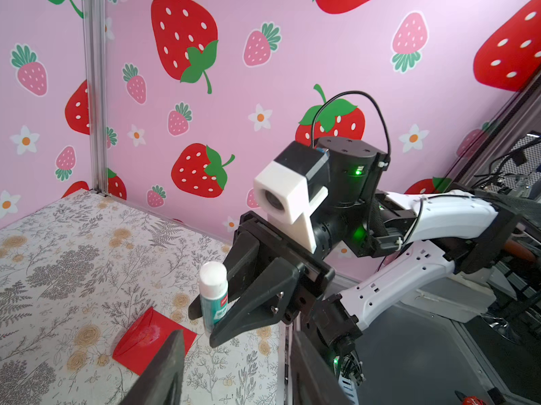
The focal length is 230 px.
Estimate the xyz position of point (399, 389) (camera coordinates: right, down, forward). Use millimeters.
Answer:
(276, 379, 515)

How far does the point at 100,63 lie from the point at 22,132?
25.0cm

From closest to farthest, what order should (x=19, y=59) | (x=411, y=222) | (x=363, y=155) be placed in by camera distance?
(x=363, y=155)
(x=411, y=222)
(x=19, y=59)

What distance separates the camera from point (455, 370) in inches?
24.28

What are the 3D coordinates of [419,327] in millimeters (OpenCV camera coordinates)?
(421, 338, 695)

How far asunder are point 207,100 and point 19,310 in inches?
22.57

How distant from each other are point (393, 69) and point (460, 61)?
122 mm

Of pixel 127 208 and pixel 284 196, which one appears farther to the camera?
pixel 127 208

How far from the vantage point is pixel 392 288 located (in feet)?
1.44

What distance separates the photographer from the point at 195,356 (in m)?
0.41

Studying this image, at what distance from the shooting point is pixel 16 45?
39.9 cm

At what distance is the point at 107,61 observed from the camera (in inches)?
22.42

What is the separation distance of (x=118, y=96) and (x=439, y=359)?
1083 millimetres

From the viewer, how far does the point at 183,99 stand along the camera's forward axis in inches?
23.36

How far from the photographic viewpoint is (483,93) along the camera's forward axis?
1.795ft

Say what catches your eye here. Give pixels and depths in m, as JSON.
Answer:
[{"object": "glue stick", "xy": [214, 294], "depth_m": 0.145}]

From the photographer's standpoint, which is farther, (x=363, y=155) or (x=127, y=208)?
(x=127, y=208)

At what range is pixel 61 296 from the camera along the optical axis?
397 mm
